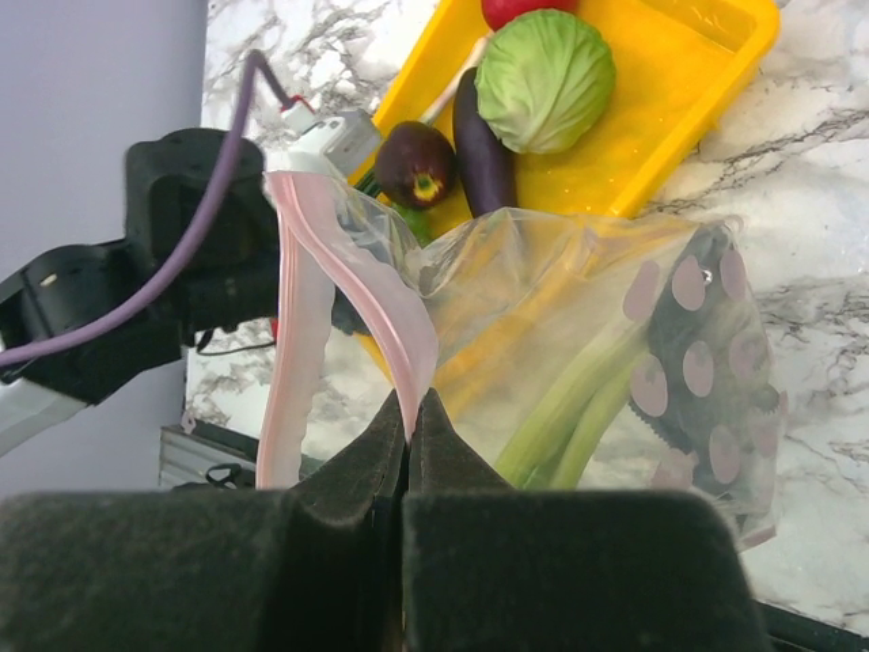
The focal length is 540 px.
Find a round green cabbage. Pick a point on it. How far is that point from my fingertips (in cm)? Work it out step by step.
Where the fingertips would meet: pixel (416, 399), depth: about 14.9 cm
Round green cabbage: pixel (547, 68), depth: about 36.3 cm
Ahead = object depth - fingertip depth = 36.3 - 14.9 = 21.4 cm
Right of the fingertips: about 8.1 cm
Down from the fingertips: about -19.8 cm
Distance = sqrt(ahead^2 + right^2 + down^2) = sqrt(21.4^2 + 8.1^2 + (-19.8)^2) = 30.3 cm
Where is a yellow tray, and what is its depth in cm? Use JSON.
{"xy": [686, 55], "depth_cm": 38.8}
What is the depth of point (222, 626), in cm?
2.9
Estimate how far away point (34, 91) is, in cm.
65.6
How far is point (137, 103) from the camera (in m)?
0.755
